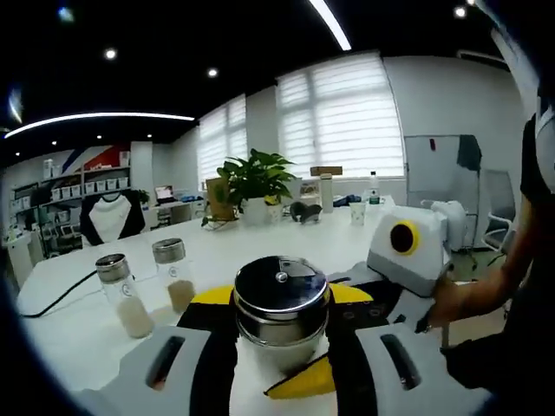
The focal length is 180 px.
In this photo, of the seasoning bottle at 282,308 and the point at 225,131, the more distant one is the point at 225,131.
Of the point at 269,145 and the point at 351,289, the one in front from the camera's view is the point at 351,289.
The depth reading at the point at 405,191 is 69.5 inches.
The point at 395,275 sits 4.8 inches from the camera.
